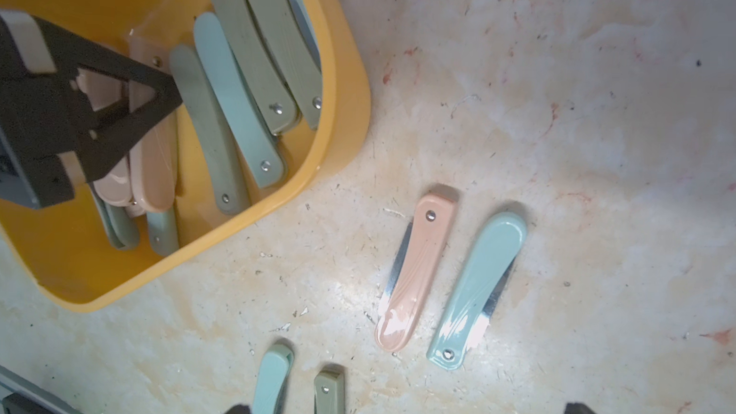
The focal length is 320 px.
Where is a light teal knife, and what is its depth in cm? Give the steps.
Pixel: (483, 275)
Edges: (444, 368), (511, 213)
Size in the image = √((511 - 444)² + (368 - 213)²) = 169 px
Real size ≈ 9.8 cm
Distance from the camera = focal length × real size / size in the image = 320 × 9.8 / 169 = 18.6 cm
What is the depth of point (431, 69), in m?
0.167
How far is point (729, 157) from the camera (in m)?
0.141
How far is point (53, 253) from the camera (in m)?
0.194
